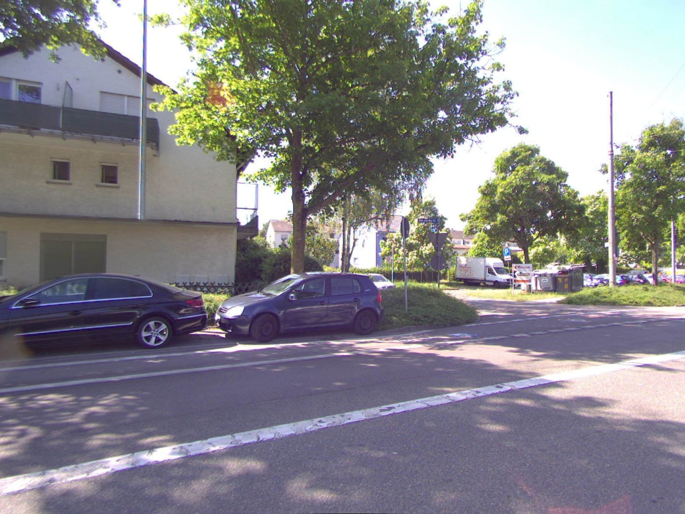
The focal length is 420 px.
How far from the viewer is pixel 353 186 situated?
14559 mm

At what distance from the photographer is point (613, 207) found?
23.5 metres

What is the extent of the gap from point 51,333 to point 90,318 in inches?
24.4

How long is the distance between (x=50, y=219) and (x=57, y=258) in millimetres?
1408

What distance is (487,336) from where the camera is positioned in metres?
9.02

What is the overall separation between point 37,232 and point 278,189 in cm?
912

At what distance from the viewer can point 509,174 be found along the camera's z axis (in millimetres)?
25888

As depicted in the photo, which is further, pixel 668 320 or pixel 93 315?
pixel 668 320

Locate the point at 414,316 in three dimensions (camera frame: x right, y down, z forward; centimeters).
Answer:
(205, 161, 1185)

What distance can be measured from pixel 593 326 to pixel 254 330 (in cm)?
842

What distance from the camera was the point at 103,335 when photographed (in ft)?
26.3

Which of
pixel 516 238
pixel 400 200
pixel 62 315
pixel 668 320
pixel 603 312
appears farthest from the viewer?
pixel 516 238

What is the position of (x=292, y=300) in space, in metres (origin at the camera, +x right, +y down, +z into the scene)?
(-1.13, 0.96, 9.65)

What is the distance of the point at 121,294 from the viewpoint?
8226mm

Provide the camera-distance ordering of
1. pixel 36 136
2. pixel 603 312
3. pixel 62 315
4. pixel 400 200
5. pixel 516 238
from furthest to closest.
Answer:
pixel 516 238
pixel 400 200
pixel 36 136
pixel 603 312
pixel 62 315

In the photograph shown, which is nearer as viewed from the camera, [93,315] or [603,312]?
[93,315]

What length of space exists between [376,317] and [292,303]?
2.30 metres

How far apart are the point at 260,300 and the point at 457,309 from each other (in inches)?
259

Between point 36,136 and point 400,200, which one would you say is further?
point 400,200

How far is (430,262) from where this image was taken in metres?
16.0

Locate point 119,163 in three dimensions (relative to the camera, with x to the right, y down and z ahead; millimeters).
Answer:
(-8847, -3573, 17097)

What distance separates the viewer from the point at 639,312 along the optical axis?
1414 centimetres

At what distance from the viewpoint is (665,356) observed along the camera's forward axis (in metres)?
6.61
